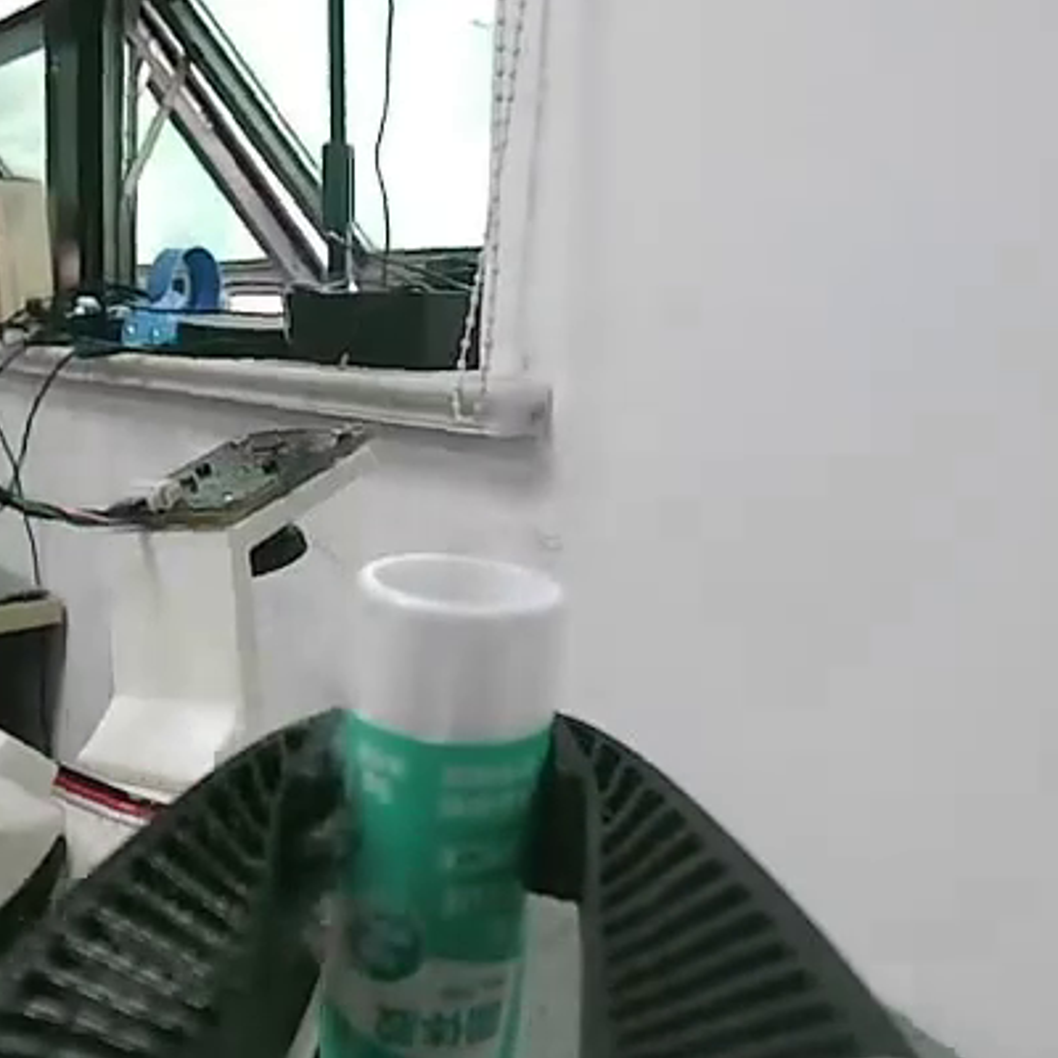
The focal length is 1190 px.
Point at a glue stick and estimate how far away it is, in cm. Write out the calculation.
Location: (435, 868)
Endpoints: (352, 839), (526, 857)
Span in pixels = √((526 − 352)² + (857 − 839)²) = 175 px
True span ≈ 1.7 cm
Distance from the camera = focal length × true span / span in pixels = 1190 × 1.7 / 175 = 11.6 cm
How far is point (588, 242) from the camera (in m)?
0.65
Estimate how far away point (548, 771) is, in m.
0.12
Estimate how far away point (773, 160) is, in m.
0.56
